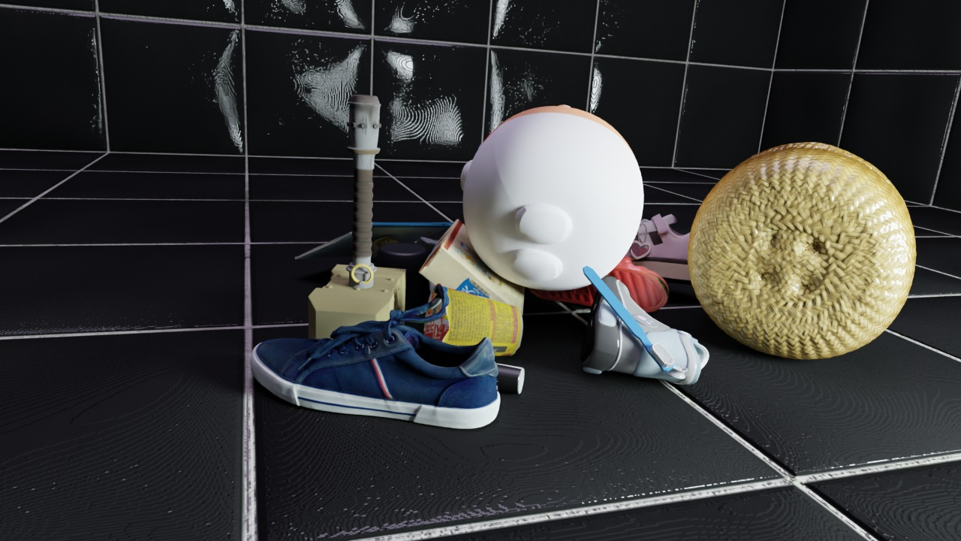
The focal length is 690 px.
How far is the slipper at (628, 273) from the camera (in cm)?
111.7
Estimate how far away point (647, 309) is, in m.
1.15
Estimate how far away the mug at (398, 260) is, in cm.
109.6
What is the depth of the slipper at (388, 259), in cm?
122.4
